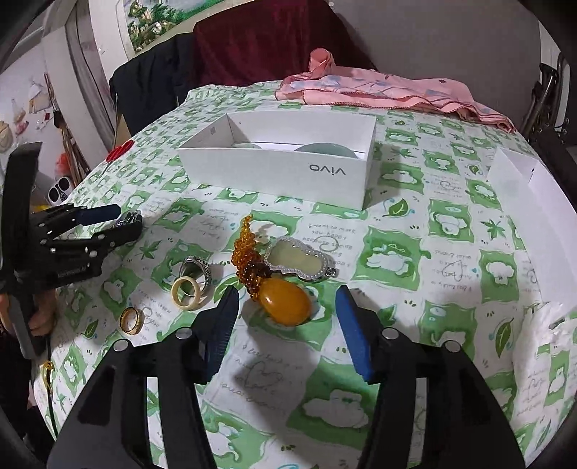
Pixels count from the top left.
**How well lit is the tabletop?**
The tabletop is evenly and brightly lit, so the items on it are easy to see.

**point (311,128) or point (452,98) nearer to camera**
Between point (311,128) and point (452,98), the lens is nearest to point (311,128).

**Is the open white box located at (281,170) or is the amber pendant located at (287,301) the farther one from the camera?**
Comparing the amber pendant located at (287,301) and the open white box located at (281,170), the more distant object is the open white box.

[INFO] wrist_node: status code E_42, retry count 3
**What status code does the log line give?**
E_42

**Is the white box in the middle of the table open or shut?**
Open at the top

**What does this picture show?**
Black grippers are over a table with a green and white patterned cloth, where rings, pendants and a white box are laid out.

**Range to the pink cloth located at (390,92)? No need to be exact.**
The z-distance from the camera to the pink cloth located at (390,92) is 32 centimetres.

